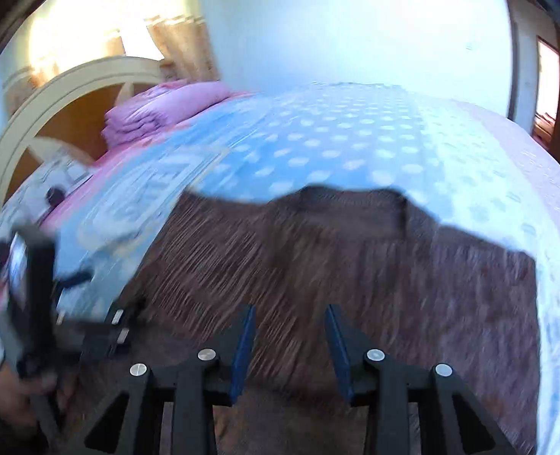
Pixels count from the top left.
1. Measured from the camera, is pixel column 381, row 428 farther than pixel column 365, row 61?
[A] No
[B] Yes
A
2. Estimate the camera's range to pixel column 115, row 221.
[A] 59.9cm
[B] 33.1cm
B
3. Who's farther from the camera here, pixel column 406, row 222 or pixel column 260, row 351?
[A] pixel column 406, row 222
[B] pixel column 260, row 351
A
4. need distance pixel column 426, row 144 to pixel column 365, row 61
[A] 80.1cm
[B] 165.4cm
B
